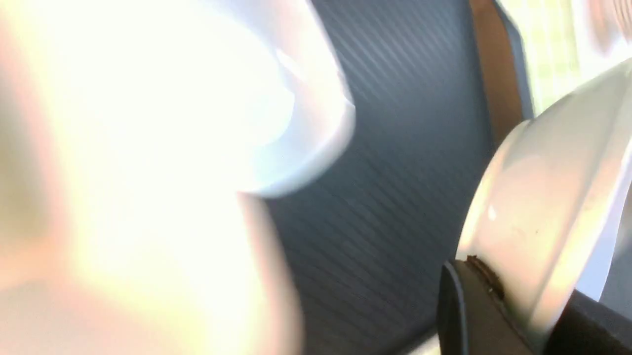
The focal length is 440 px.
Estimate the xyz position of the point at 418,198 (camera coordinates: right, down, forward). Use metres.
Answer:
(0.090, 0.014, 0.400)

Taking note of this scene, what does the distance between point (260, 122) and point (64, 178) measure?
0.405 feet

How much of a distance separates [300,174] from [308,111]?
1.89 inches

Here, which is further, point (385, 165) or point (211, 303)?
point (385, 165)

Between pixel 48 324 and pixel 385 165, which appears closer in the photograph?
pixel 48 324

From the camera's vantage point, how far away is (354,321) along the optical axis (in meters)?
0.342

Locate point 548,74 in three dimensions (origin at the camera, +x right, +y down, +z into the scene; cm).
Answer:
(29.9, -14.1, 58.1)

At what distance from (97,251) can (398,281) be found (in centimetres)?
23.5

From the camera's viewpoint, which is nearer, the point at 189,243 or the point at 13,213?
the point at 13,213

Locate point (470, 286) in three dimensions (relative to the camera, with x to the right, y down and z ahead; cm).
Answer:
(3.5, 2.4, 10.1)

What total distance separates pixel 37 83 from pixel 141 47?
0.059 meters

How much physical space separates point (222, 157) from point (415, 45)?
232 millimetres

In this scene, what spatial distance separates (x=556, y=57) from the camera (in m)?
0.599

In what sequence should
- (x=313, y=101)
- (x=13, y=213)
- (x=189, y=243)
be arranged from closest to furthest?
(x=13, y=213) < (x=189, y=243) < (x=313, y=101)

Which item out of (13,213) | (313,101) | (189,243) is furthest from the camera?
(313,101)

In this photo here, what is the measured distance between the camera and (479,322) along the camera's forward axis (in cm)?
9.0

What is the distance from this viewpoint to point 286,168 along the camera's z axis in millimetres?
312

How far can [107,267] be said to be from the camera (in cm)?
24.2

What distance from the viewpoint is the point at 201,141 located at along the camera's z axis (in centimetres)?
27.8

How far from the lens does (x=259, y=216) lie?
0.300 meters

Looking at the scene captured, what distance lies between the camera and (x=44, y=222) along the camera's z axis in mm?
226

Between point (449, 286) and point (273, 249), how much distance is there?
20.1 cm

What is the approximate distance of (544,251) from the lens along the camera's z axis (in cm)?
9.2
